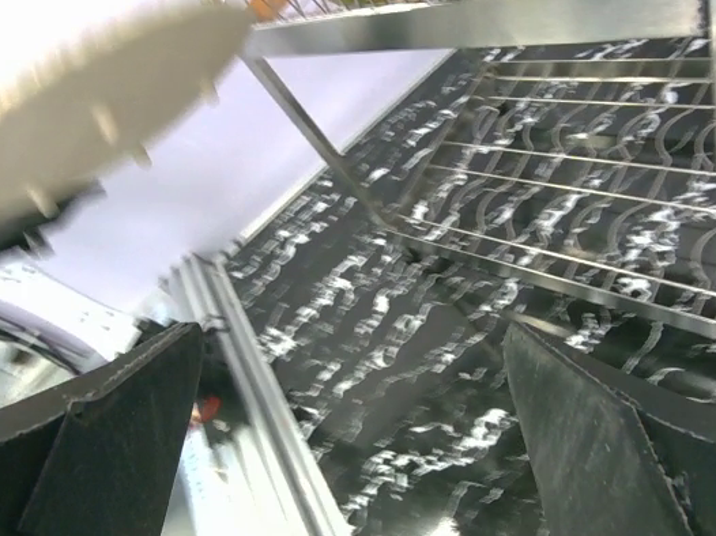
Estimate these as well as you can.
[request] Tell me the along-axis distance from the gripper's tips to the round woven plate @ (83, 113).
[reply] 105 mm
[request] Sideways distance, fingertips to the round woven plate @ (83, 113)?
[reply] 110 mm left
